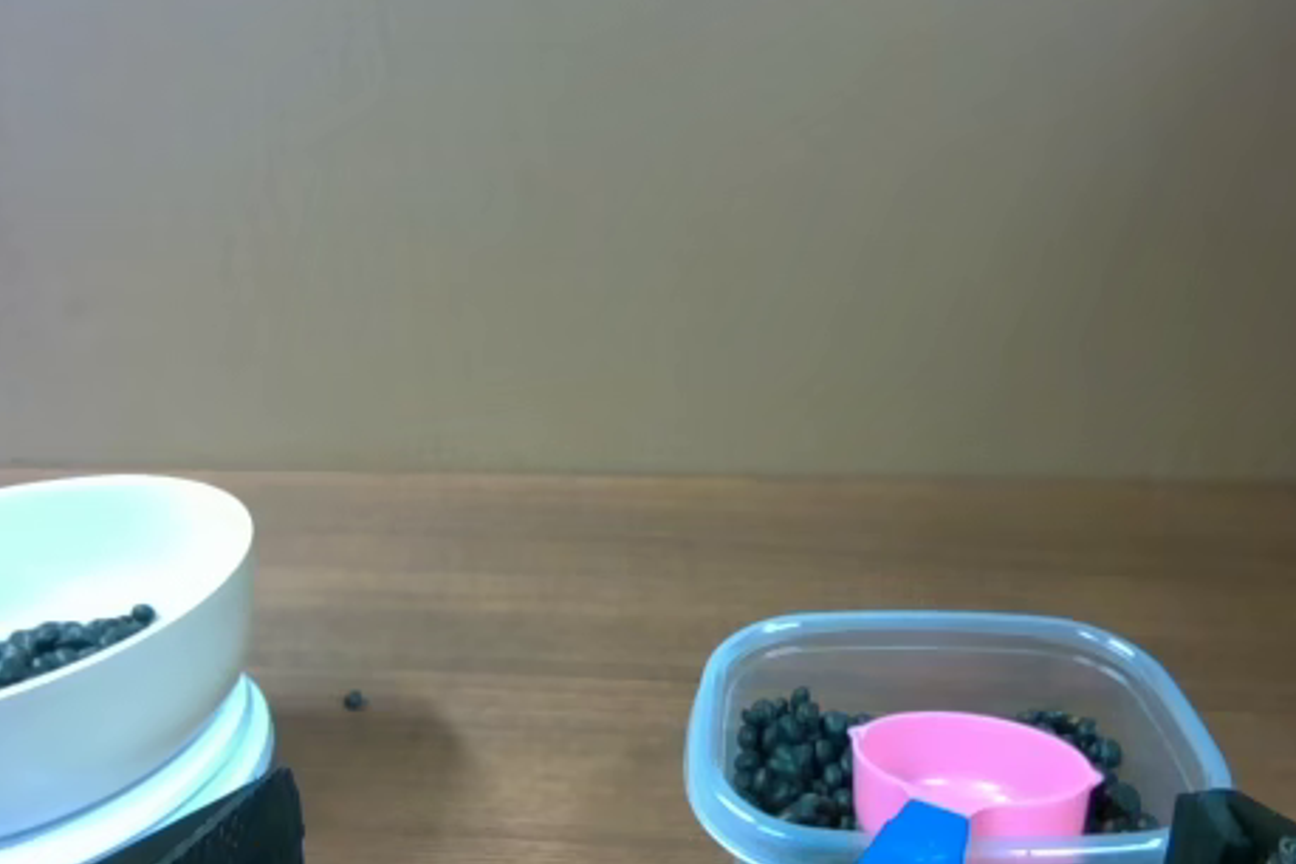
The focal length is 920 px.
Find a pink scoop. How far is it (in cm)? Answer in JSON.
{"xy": [986, 766], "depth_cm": 30.9}
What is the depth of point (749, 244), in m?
0.578
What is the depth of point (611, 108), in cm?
54.5
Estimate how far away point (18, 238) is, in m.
0.586
